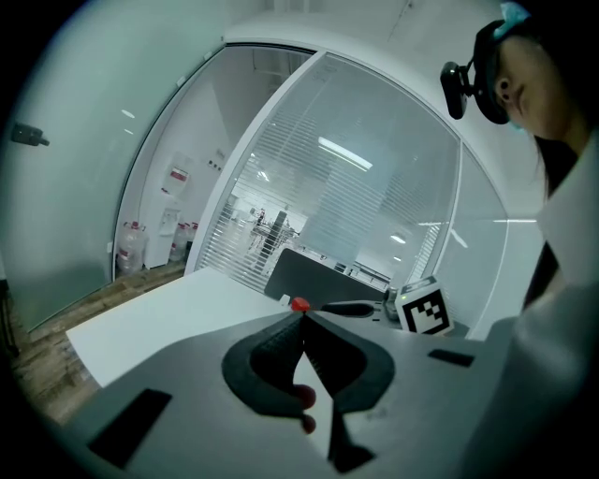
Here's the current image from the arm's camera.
Query: Depth estimate for the point at x=295, y=192, please.
[A] 1.101 m
[B] 0.379 m
[C] 0.646 m
Result: C
Query: What's the length of the vector from the point at x=180, y=196 to the point at x=186, y=192?
[A] 0.047 m
[B] 0.494 m
[C] 0.226 m
[D] 0.103 m
Result: C
Query: Tell me which of the point at x=211, y=133 and the point at x=194, y=300 sits nearer to the lens.
[A] the point at x=194, y=300
[B] the point at x=211, y=133
Result: A
Query: Which one is more distant from the lens: the point at x=279, y=275 or the point at x=180, y=196?
[A] the point at x=180, y=196
[B] the point at x=279, y=275
Result: A
Query: Give the depth of the point at x=428, y=212 relative to the camera.
[A] 1.003 m
[B] 0.668 m
Result: B
Query: In this picture, how far from the camera is the point at x=186, y=192?
[A] 0.312 m
[B] 0.682 m
[C] 1.493 m
[D] 3.268 m
Result: C
Query: Roughly how far is the point at x=428, y=212 from the point at x=279, y=275 in the actual scene?
[A] 2.309 m
[B] 0.914 m
[C] 1.452 m
Result: B
